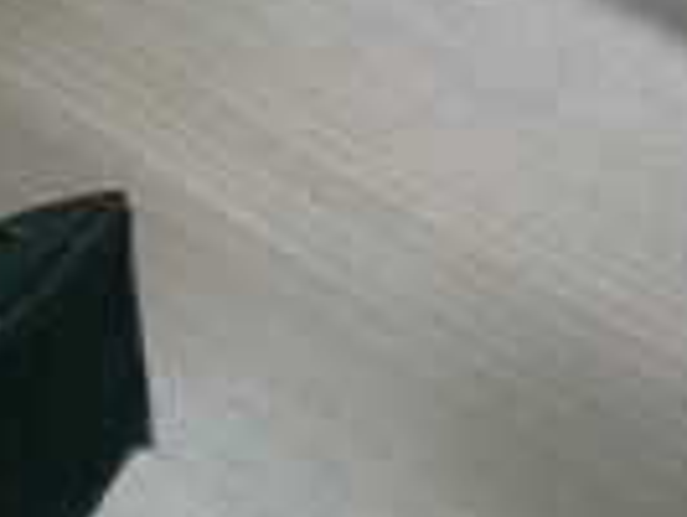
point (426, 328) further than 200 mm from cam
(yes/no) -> no
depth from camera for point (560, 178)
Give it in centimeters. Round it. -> approx. 14 cm
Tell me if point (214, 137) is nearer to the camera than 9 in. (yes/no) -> yes
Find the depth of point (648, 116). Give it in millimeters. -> approx. 138 mm
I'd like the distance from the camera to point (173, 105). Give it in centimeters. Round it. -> approx. 16 cm
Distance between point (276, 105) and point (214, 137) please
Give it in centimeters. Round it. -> approx. 1 cm
